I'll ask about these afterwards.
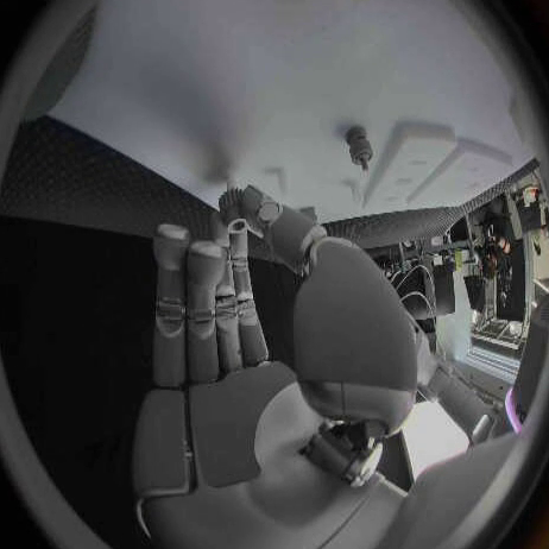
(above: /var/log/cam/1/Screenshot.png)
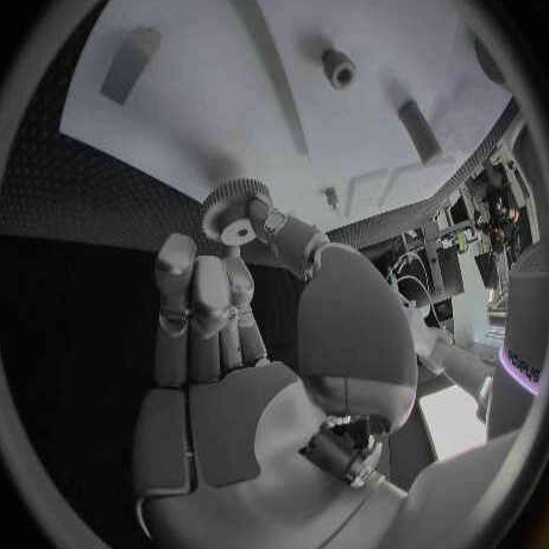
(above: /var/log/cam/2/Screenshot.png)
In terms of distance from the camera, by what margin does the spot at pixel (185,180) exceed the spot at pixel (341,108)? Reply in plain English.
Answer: The spot at pixel (185,180) sits 0.037 m further back.
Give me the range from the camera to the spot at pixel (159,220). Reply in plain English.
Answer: It's about 0.151 m away.
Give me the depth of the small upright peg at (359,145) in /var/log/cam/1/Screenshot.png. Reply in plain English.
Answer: Somewhere near 0.075 m.
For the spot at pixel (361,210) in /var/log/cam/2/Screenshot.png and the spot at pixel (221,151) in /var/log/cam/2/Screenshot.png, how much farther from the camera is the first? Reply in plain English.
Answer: Close to 0.157 m.
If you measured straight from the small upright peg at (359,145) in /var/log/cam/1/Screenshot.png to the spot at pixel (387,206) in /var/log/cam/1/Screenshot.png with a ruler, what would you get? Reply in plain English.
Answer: It comes to 0.150 m.
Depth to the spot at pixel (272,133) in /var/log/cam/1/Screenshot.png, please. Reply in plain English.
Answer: Roughly 0.078 m from the viewpoint.
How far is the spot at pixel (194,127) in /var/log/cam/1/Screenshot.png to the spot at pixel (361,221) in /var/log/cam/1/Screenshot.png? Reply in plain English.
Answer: Around 0.278 m.
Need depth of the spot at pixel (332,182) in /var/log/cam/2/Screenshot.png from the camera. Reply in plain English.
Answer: I'd estimate 0.170 m.
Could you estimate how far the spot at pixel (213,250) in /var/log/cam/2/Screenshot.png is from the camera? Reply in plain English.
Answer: I'd estimate 0.277 m.
